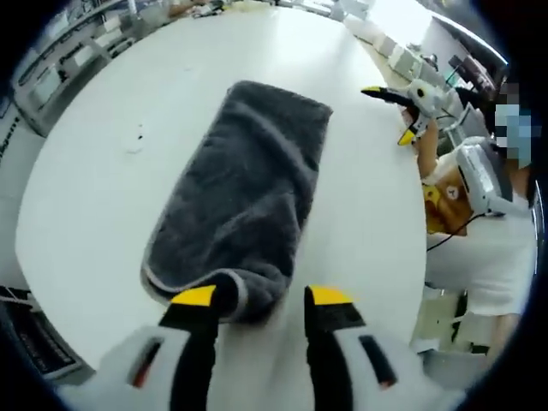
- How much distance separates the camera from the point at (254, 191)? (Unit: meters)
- 0.203 m.
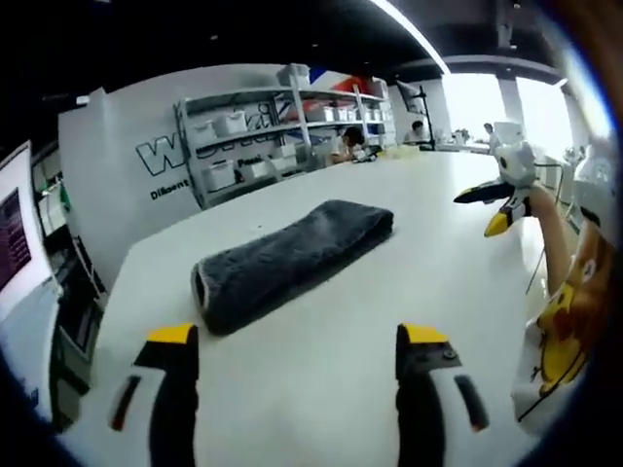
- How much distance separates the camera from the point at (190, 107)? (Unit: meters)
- 1.922 m.
